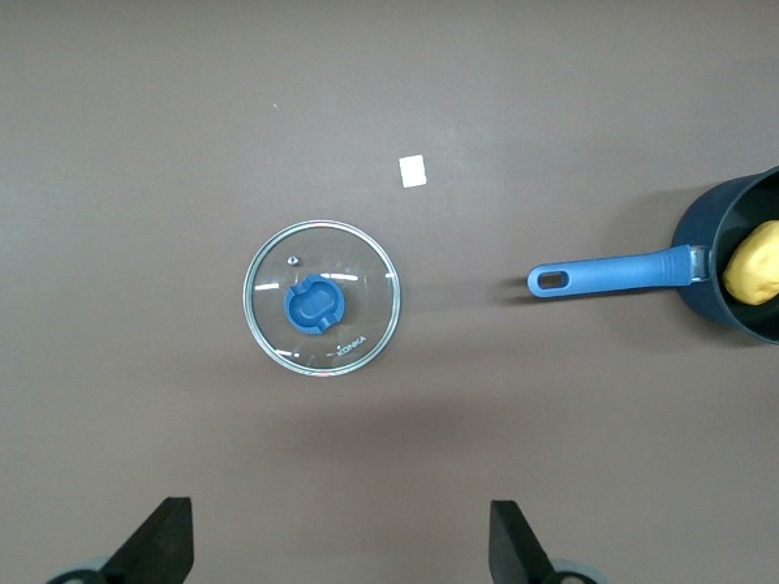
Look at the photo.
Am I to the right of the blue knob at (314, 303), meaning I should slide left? yes
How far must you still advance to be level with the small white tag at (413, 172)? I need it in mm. Estimated 388 mm.
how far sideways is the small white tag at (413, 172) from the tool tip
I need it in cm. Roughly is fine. Looks like 5 cm to the right.
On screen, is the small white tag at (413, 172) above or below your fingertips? In the image, the small white tag at (413, 172) is above the fingertips.
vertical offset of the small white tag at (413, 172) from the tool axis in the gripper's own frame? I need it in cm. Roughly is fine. It's 18 cm up in the gripper's frame.
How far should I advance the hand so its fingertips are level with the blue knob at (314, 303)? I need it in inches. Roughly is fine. Estimated 14 in.
